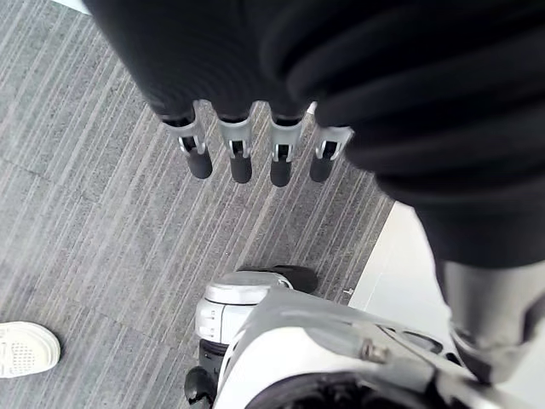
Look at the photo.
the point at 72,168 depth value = 604 mm
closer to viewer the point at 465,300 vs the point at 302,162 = The point at 465,300
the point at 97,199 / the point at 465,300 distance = 717 mm
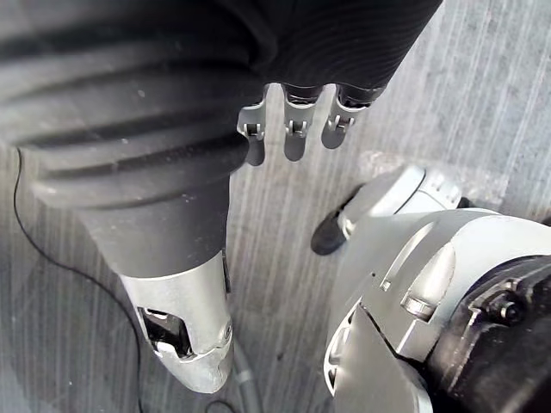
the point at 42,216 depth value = 821 mm
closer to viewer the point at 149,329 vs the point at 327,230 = The point at 149,329
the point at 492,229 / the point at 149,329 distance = 141 mm
